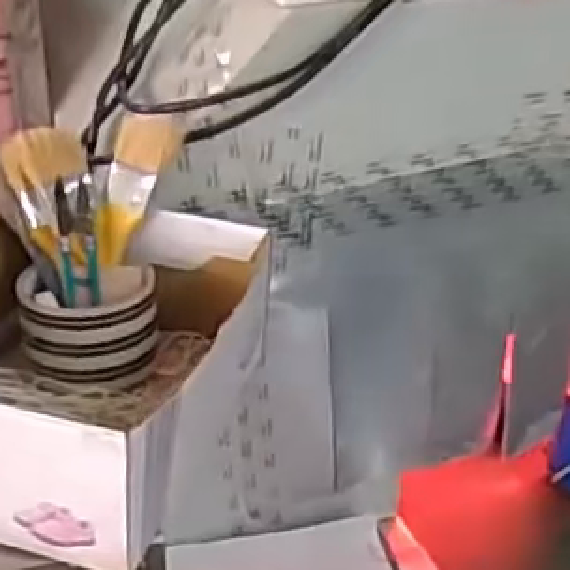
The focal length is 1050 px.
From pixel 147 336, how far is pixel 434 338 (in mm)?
287

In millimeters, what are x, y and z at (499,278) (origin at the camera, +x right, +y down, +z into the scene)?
(170, -5, 843)

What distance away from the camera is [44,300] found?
2.110 ft

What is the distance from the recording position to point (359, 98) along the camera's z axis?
717 millimetres

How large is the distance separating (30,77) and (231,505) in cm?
37.8

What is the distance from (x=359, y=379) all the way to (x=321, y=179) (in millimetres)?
181

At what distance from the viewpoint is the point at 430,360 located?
0.859 metres

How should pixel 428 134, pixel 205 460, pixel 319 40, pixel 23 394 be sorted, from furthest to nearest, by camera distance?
pixel 205 460
pixel 428 134
pixel 319 40
pixel 23 394

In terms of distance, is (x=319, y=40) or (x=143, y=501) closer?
(x=143, y=501)

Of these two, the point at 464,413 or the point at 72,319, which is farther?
the point at 464,413

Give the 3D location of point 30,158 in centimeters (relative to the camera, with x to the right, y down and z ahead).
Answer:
(-15.8, -7.9, 65.5)

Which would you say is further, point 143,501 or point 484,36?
point 484,36

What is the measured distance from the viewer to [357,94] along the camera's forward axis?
71.4 cm

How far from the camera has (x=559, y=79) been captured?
77.0 cm

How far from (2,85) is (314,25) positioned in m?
0.271

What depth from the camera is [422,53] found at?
716 millimetres

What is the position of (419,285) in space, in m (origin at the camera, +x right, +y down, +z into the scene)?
(0.102, 0.001, 0.812)

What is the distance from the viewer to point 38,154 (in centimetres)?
65.8

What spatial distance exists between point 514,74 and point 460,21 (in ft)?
0.217

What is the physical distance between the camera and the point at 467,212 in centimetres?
79.8

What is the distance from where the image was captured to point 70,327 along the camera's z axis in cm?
62.2

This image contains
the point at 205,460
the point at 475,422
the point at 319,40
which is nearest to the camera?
the point at 319,40

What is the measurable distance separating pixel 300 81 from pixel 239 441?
292 millimetres
